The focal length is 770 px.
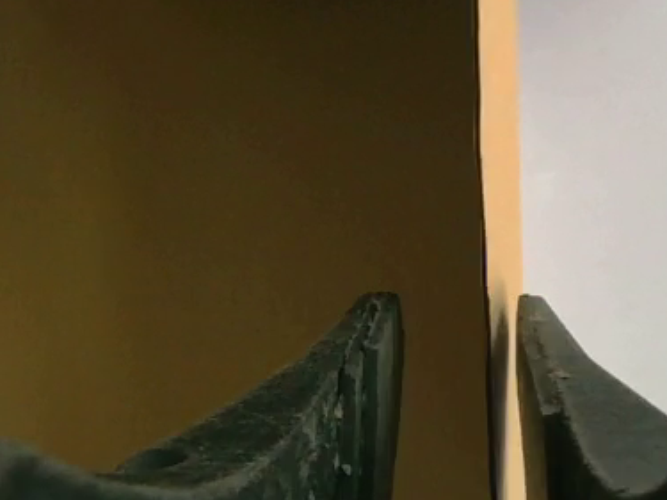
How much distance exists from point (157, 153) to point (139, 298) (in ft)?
0.117

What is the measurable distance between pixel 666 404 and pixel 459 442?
451 millimetres

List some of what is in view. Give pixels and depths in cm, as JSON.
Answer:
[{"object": "raised cardboard panel", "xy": [171, 137], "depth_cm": 19.8}]

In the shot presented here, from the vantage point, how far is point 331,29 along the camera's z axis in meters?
0.176

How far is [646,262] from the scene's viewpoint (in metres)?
0.544

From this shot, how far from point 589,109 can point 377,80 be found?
0.430 m

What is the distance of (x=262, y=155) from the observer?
18.5 centimetres

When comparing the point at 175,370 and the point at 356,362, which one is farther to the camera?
the point at 175,370

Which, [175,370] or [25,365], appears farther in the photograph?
[25,365]

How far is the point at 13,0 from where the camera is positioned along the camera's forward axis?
0.731 ft

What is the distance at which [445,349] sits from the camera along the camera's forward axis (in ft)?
0.535

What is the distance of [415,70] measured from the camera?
16.6cm

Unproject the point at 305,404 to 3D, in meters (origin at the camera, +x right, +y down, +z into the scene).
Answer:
(-0.003, 0.018, 0.092)

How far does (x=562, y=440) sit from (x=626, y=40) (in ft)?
1.730

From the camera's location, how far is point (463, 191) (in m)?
0.163

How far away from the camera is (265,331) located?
7.28 inches

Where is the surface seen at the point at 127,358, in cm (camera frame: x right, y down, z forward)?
(-5.0, 2.7, 20.6)

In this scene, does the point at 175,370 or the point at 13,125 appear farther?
the point at 13,125
